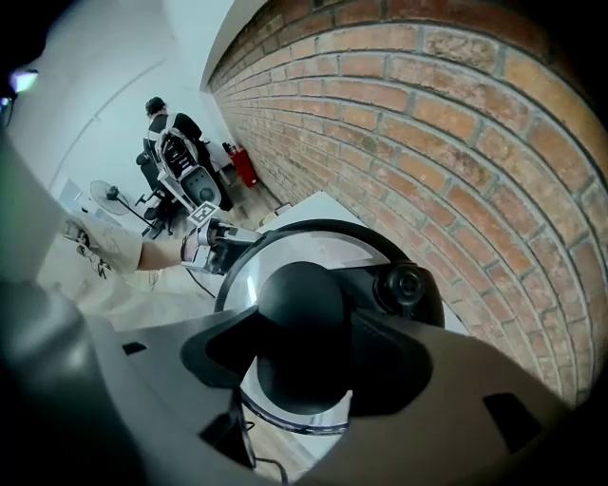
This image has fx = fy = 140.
Camera distance of pixel (219, 128)? Roughly is fine.
167 centimetres
Depth estimate for pixel (239, 154), please. Roughly is fine.
153 centimetres
What's the front-to-back distance from pixel (416, 147) to pixel (291, 151), relative to the camera? Roughly is fine.
44 centimetres
Need depth of pixel (231, 177) from the camera. Roughly is fine.
222 centimetres
What is the range offset of pixel (283, 161) behind pixel (395, 136)? Roughly is fine.
58 centimetres
Straight-line distance, pixel (283, 161) to pixel (291, 151)? Roughly is fine.
17 centimetres
Please compute the straight-line distance between pixel (239, 154) and pixel (395, 136). Roughly is fine.
183 centimetres
Distance of pixel (231, 177) relative to pixel (416, 147)? Roughly is fine.
266 centimetres
